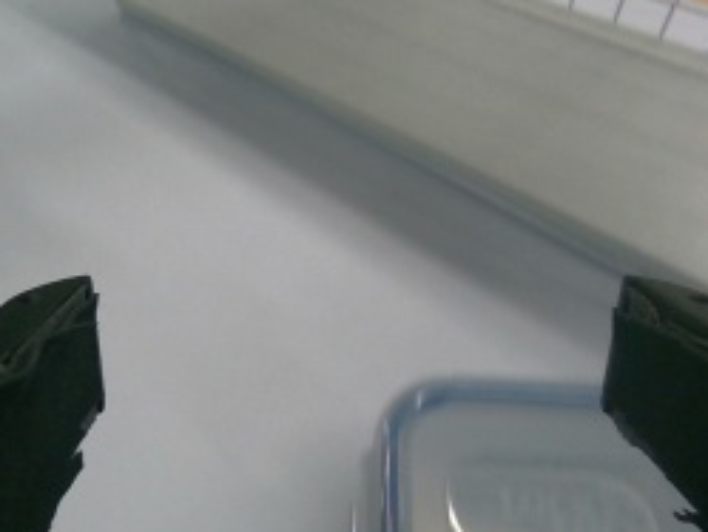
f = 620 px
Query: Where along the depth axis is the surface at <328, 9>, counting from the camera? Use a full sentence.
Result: The photo places the surface at <328, 9> at a depth of 365 mm.
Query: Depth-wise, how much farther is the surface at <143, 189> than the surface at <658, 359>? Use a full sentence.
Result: Measured from the camera, the surface at <143, 189> sits behind the surface at <658, 359> by 202 mm.
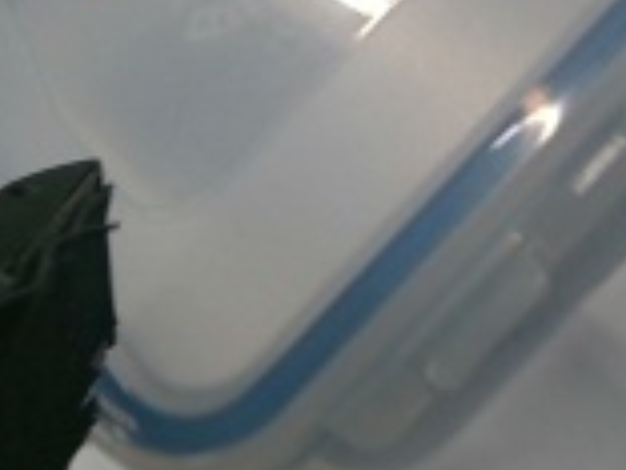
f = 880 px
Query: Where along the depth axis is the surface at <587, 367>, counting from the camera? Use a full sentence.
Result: The photo places the surface at <587, 367> at a depth of 149 mm.
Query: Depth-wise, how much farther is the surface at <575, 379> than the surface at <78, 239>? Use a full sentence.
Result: Measured from the camera, the surface at <575, 379> sits behind the surface at <78, 239> by 67 mm.
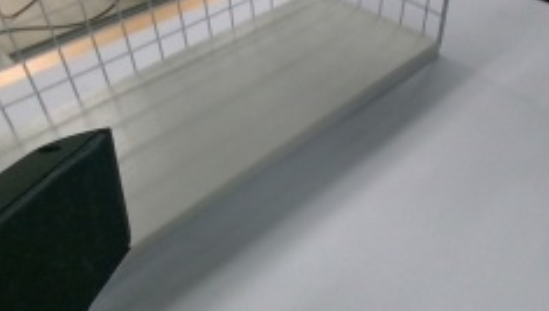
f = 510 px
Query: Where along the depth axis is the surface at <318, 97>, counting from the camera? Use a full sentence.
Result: The photo places the surface at <318, 97> at a depth of 390 mm.
